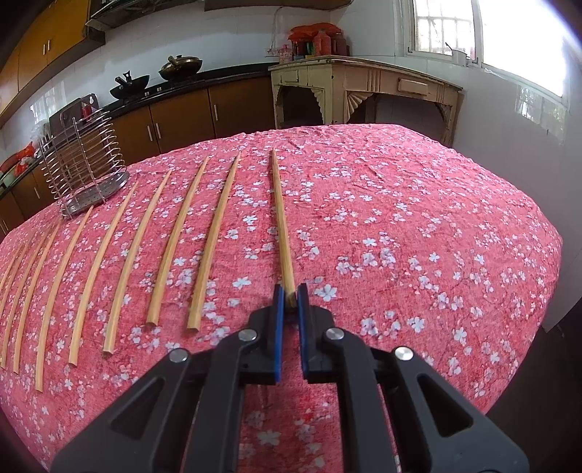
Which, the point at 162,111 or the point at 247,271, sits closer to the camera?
the point at 247,271

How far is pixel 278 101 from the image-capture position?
115.2cm

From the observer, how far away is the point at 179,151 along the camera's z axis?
350 millimetres

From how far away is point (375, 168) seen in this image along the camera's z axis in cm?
26.2

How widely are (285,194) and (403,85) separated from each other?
794 millimetres

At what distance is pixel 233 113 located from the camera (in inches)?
47.46

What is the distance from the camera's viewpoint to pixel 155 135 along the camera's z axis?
3.558 feet

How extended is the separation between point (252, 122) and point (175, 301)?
1411 mm

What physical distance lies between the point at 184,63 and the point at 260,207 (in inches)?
59.43

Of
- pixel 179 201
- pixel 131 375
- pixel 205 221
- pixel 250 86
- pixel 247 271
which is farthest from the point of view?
pixel 250 86

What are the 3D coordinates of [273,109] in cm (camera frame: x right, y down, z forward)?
(-10.7, -82.5, 126.9)

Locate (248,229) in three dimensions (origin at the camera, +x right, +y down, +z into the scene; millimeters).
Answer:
(-33, -6, 176)

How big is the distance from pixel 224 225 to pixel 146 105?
1338mm

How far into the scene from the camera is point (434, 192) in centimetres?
21.6

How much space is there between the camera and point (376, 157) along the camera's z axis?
29.7 cm

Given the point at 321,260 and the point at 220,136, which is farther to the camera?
the point at 220,136

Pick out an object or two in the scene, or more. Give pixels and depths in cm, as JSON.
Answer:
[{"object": "cream wooden side table", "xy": [364, 87], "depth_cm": 60.6}]

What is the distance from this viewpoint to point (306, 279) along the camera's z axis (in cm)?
13.7
